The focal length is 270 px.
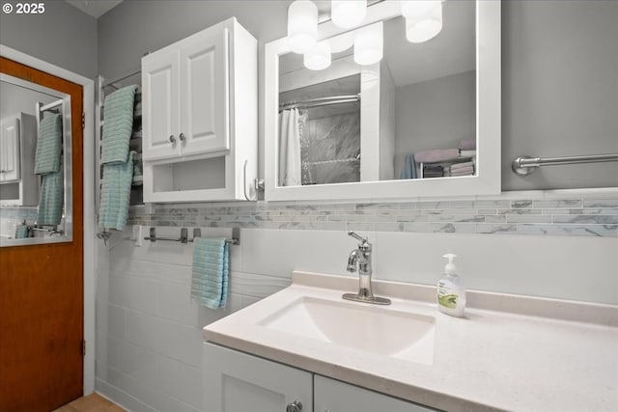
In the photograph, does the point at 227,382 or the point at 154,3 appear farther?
the point at 154,3

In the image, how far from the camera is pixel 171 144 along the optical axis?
1290 millimetres

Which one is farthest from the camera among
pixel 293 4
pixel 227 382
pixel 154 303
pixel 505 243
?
pixel 154 303

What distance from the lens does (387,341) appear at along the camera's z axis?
816 millimetres

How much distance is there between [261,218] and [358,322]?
1.99ft

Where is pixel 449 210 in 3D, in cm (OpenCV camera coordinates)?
(45, 2, 88)

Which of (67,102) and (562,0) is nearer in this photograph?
(562,0)

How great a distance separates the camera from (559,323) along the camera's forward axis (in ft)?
2.33

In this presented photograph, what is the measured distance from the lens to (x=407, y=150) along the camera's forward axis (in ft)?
3.05

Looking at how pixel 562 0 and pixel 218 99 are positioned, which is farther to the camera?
pixel 218 99

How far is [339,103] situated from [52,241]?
1.89 m

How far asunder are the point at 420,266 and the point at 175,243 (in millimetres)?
1238

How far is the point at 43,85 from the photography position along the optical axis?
1636 mm

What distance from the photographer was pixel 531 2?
795 mm

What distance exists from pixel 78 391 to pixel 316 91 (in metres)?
2.35

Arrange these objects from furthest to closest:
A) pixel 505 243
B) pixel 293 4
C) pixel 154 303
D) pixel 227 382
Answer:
1. pixel 154 303
2. pixel 293 4
3. pixel 505 243
4. pixel 227 382

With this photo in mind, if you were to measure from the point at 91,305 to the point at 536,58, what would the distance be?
263cm

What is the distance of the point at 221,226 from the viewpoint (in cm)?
133

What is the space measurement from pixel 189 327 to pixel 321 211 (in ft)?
3.12

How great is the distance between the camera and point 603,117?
722 mm

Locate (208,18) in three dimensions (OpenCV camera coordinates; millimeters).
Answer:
(-518, -961, 1396)

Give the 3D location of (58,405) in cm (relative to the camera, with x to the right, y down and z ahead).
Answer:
(-154, 123, 167)

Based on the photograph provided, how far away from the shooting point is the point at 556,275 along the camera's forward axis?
29.5 inches
